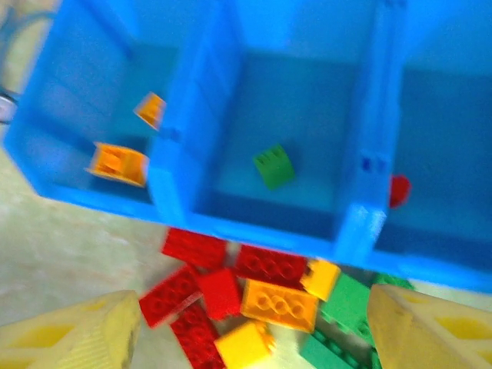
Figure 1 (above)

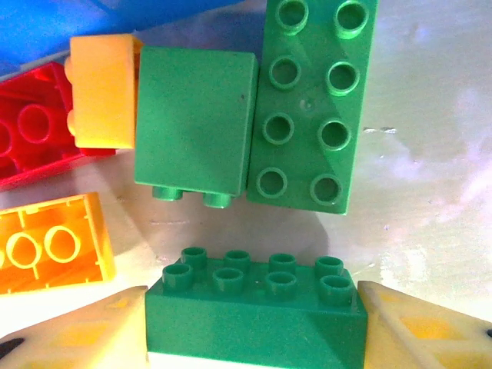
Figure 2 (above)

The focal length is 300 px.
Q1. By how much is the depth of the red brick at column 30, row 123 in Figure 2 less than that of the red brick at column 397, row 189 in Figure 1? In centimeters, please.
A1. 17.0 cm.

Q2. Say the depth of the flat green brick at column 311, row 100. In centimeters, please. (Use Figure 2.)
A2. Around 8.7 cm.

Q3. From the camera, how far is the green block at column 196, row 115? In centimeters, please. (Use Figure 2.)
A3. Around 8.2 cm.

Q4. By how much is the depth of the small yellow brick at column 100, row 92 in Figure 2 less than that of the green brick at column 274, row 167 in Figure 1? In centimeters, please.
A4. 21.1 cm.

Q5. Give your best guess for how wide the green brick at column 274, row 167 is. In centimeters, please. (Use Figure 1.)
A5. Around 3.3 cm.

